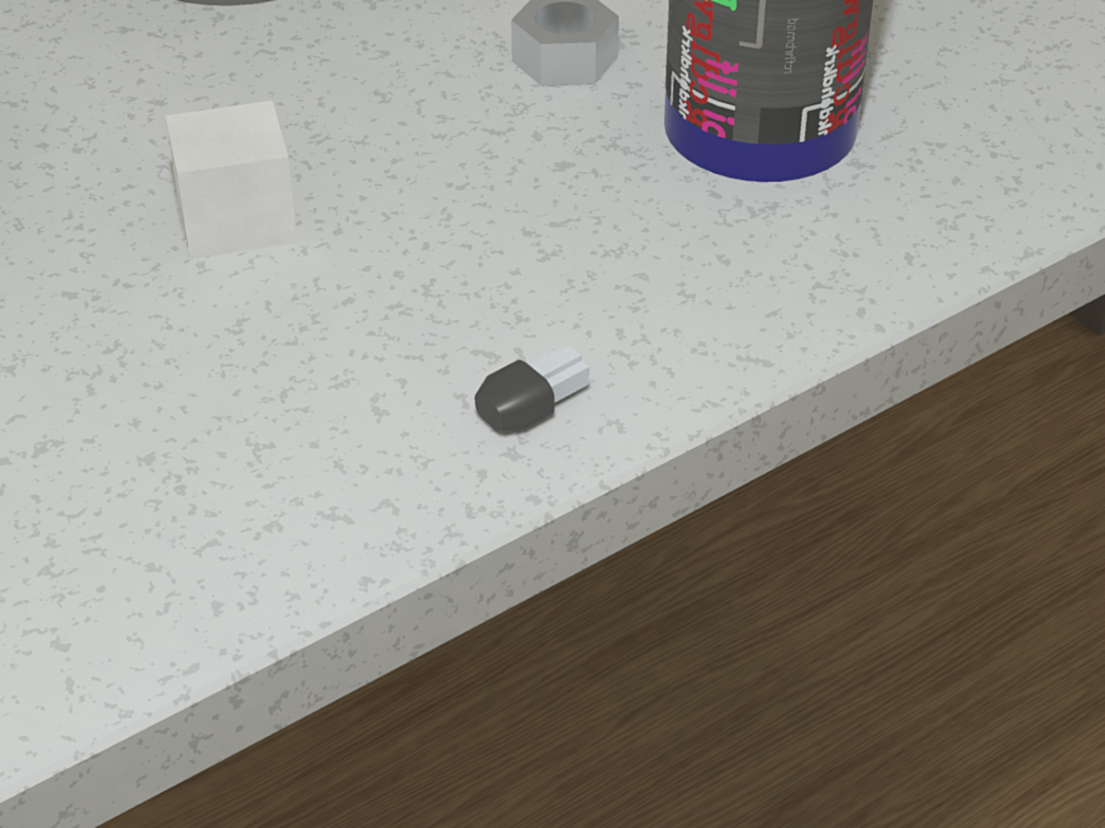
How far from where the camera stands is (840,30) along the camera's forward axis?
646 mm

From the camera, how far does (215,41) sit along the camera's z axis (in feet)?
2.425

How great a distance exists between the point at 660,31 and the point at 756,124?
0.315 feet

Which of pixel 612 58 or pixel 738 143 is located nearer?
pixel 738 143

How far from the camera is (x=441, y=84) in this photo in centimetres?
71.9

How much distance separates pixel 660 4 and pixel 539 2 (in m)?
0.054

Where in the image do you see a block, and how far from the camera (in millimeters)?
[232, 178], 632 millimeters

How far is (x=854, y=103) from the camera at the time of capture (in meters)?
0.675

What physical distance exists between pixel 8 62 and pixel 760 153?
0.870 ft

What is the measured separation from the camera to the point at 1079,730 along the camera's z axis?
1619 mm

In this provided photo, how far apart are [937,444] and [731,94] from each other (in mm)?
1237

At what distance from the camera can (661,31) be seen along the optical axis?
74.4 centimetres

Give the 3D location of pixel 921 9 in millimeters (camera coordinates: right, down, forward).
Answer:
(133, -146, 755)

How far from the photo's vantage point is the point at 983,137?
69.6 centimetres

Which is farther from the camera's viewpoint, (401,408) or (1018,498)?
(1018,498)

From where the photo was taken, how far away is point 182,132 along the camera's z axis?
2.106 ft

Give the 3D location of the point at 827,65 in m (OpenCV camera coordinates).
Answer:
(0.085, -0.108, 0.652)

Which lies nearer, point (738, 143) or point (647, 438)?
point (647, 438)
